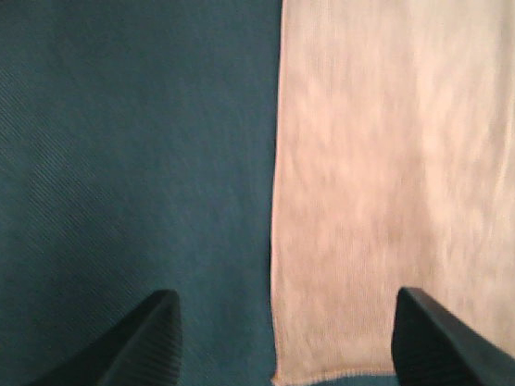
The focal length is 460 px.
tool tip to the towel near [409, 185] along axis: 264 millimeters
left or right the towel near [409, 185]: right
